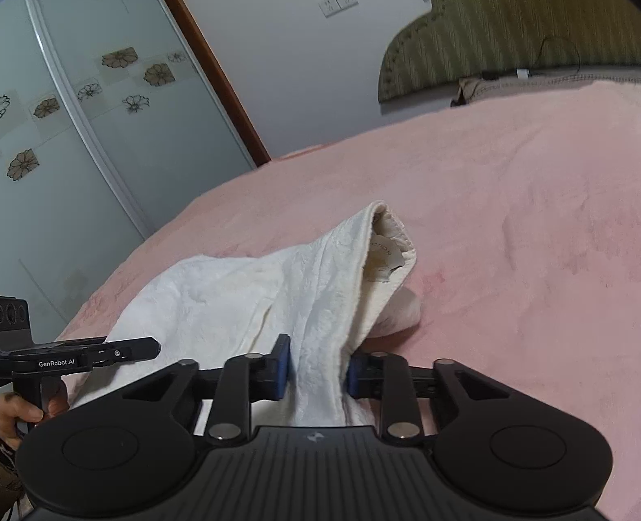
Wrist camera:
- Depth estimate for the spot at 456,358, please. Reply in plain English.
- Somewhere near 0.142 m.
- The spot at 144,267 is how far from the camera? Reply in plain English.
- I'd say 0.527 m.
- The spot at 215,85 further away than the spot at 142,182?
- Yep
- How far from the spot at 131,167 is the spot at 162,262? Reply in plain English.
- Somewhere around 0.778 m.
